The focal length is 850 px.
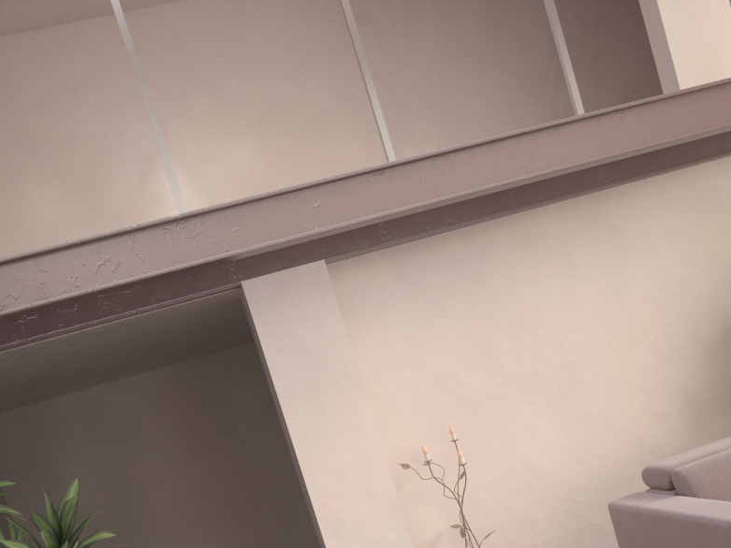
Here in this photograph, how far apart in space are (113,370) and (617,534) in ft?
11.8

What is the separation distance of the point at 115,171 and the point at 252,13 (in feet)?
4.72

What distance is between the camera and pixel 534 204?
4455 mm

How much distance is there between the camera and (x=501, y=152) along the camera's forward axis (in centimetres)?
376

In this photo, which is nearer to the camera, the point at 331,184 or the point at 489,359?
the point at 331,184

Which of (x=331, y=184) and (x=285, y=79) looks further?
(x=285, y=79)

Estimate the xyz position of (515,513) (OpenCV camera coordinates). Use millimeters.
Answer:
(765, 1210, 4180)

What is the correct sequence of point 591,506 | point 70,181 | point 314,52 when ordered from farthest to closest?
point 314,52
point 70,181
point 591,506

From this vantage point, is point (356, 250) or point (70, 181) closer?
point (356, 250)

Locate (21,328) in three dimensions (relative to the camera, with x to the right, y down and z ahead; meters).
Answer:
(-1.56, 0.26, 4.00)

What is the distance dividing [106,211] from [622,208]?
3376mm

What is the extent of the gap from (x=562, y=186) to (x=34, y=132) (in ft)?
11.6

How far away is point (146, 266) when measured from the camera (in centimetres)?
345

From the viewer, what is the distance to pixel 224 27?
636 cm

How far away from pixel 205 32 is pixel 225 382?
7.83ft

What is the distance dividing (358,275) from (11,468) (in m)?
3.39

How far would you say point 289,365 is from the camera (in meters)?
3.98

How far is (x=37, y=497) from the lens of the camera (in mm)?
6109

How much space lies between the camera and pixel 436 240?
4388mm

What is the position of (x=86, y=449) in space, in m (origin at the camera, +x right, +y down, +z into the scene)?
(-2.04, 1.27, 6.22)

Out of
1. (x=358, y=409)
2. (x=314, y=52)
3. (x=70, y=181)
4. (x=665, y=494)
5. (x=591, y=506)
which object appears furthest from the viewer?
(x=314, y=52)

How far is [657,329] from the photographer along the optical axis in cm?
448

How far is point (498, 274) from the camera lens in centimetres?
441
